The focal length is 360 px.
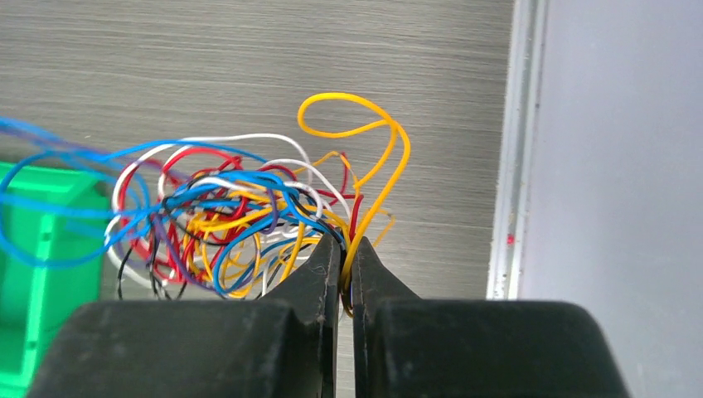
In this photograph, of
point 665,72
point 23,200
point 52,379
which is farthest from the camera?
point 23,200

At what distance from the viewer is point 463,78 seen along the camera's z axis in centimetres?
35.9

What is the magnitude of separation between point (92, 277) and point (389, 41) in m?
0.379

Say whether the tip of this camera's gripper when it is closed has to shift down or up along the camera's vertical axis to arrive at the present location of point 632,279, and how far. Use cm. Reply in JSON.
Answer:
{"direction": "down", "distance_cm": 3.7}

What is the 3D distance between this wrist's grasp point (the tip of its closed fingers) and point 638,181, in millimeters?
221

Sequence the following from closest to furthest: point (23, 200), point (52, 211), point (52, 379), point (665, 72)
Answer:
point (52, 379)
point (665, 72)
point (52, 211)
point (23, 200)

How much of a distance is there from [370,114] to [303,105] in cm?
6.8

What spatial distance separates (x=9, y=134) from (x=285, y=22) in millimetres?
309

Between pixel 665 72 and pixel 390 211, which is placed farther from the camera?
pixel 390 211

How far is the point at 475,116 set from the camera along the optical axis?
0.359m

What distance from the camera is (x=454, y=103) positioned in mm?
359

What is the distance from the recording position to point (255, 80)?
363 mm

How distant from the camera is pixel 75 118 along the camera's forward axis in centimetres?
36.8

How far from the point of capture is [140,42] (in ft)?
1.199

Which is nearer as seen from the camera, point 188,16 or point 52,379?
point 52,379

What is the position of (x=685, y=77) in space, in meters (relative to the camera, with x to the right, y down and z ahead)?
(0.200, -0.074, 0.214)

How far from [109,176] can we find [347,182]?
0.809ft

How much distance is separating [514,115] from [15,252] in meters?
0.524

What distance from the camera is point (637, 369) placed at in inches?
9.11

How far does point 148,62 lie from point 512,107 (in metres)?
0.373

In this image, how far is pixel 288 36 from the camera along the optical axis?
36.2cm

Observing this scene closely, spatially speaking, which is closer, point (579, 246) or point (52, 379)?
point (52, 379)

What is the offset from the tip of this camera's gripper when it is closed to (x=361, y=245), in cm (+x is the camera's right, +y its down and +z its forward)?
(0.6, -0.1, -2.5)

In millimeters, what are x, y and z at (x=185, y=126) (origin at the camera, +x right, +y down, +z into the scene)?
(-172, -76, 365)

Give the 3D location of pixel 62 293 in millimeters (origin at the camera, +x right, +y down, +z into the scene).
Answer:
(-255, 82, 311)

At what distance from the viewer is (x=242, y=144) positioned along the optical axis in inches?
14.34

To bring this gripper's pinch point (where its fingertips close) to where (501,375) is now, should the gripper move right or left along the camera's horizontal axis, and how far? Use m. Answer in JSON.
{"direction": "right", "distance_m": 0.016}
